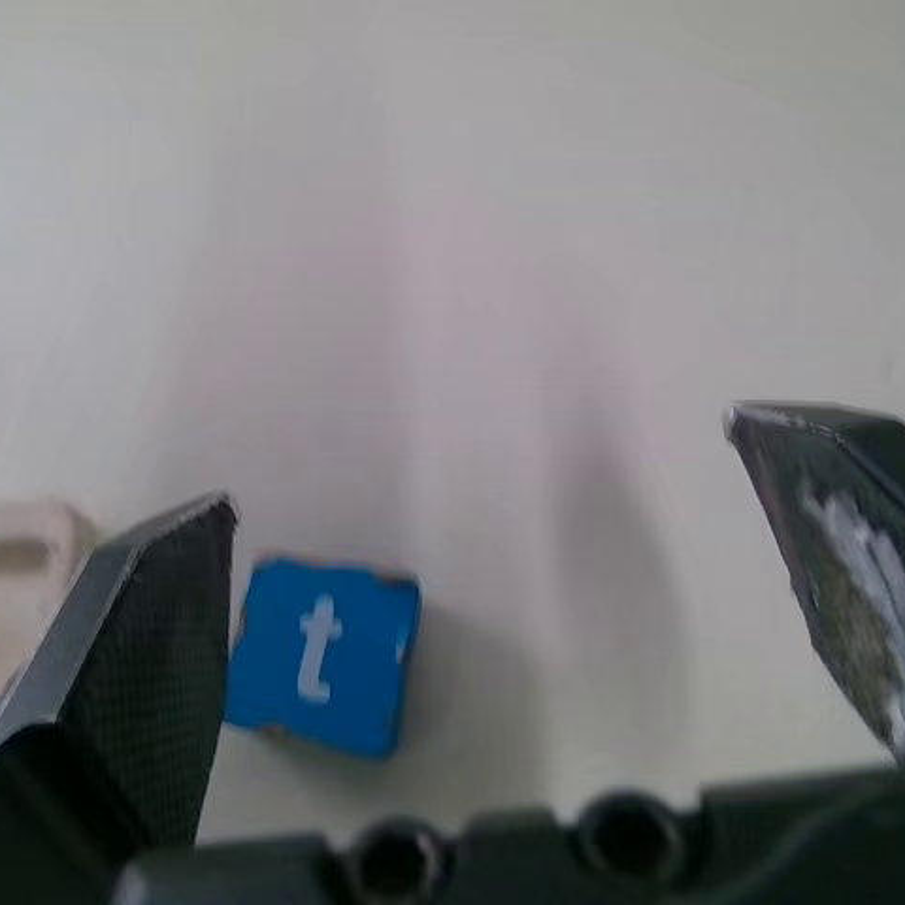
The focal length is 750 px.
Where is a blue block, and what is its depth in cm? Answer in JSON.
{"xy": [319, 658], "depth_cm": 12.8}
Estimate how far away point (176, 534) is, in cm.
8.4
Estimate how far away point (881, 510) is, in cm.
6.9
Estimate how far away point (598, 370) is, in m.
0.162
